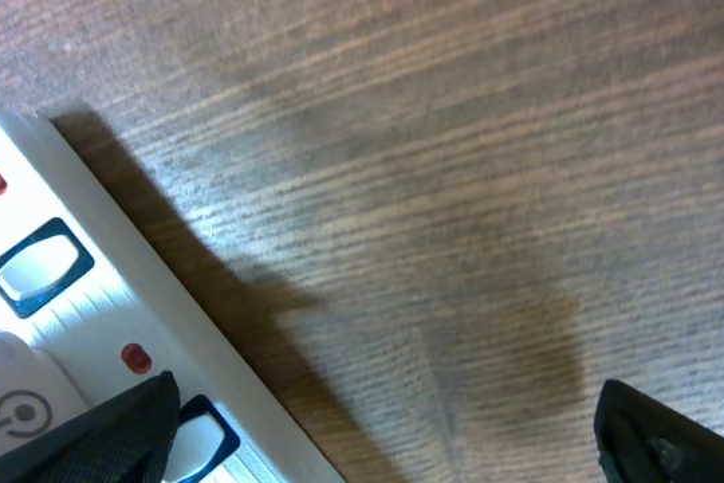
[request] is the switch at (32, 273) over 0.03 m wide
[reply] no
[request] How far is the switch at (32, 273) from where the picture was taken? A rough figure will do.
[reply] about 4 in
